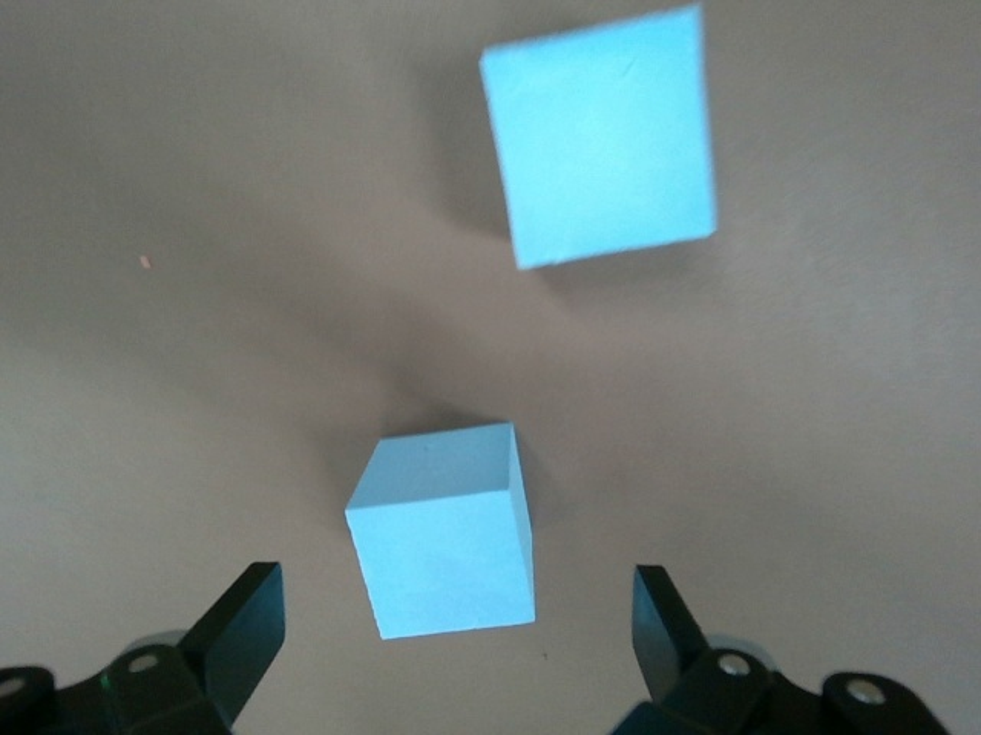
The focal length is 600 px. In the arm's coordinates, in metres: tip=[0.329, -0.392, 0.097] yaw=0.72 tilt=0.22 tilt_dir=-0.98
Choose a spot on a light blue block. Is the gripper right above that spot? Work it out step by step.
Light blue block: at (598, 107)
Going straight down, the gripper lands at: (469, 509)
Gap right in the image ≈ 0.040 m
Gap up in the image ≈ 0.129 m
Image right, in the arm's axes = (cos(yaw), sin(yaw)) = (cos(0.72), sin(0.72)) = (0.752, 0.659)
Image up, in the arm's axes = (-sin(yaw), cos(yaw)) = (-0.659, 0.752)
Move = gap right · image right + gap up · image up = 0.040 · (0.752, 0.659) + 0.129 · (-0.659, 0.752) = (-0.055, 0.123) m
New position = tip + move = (0.329, -0.392) + (-0.055, 0.123) = (0.274, -0.269) m
Length of the move = √((-0.055)² + 0.123²) = 0.135 m
Lined up (within 0.02 m)? 0.135 ≥ 0.02, so no
